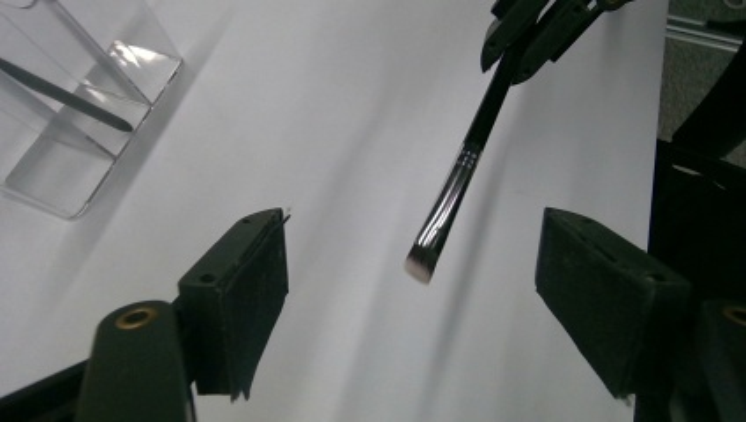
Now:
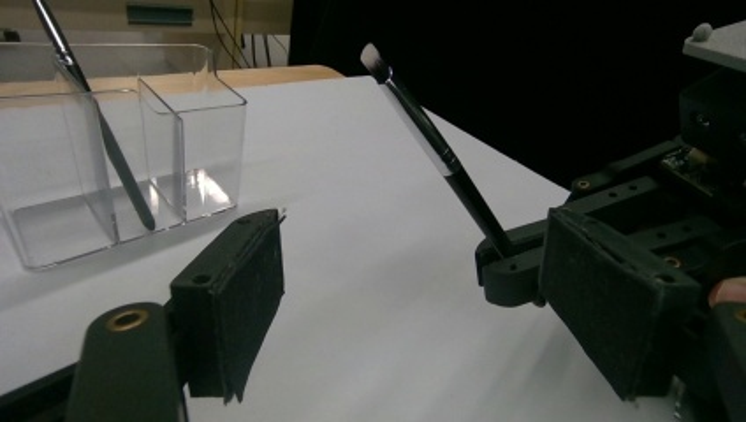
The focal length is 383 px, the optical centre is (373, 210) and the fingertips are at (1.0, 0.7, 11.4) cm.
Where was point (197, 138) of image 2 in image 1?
[84, 7]
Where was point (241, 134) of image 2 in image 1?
out of view
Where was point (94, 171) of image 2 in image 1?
[25, 106]
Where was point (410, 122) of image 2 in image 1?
out of view
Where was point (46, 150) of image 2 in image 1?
out of view
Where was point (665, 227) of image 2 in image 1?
out of view
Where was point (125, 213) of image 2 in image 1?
[94, 129]
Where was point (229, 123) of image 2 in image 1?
out of view
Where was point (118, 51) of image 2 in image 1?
out of view
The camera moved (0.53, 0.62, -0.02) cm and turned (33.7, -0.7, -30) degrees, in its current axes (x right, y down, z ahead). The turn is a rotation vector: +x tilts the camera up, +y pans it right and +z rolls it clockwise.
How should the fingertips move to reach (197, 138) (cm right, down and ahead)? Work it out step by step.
Match in image 1: (84, 7)
Lens distortion: small, but the parallax is too slight for a reliable depth
Estimated depth ~ 23.0 cm
Right of the camera = (x - centre x) * depth / focal length = (197 - 373) * 23.0 / 383 = -10.6 cm
Down from the camera = (y - centre y) * depth / focal length = (138 - 210) * 23.0 / 383 = -4.3 cm
Offset = (right, down, depth) - fingertips = (-10.6, -4.3, 23.0) - (1.0, 0.7, 11.4) = (-11.6, -5.0, 11.6) cm
Between the fingers? no
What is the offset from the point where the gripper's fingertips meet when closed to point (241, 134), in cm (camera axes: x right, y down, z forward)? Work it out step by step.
Match in image 1: out of view, so can't triangulate
Estimated depth ~ 25.4 cm
Right of the camera = (x - centre x) * depth / focal length = (241 - 373) * 25.4 / 383 = -8.8 cm
Down from the camera = (y - centre y) * depth / focal length = (134 - 210) * 25.4 / 383 = -5.0 cm
Offset = (right, down, depth) - fingertips = (-8.8, -5.0, 25.4) - (1.0, 0.7, 11.4) = (-9.8, -5.7, 14.0) cm
Between the fingers? no
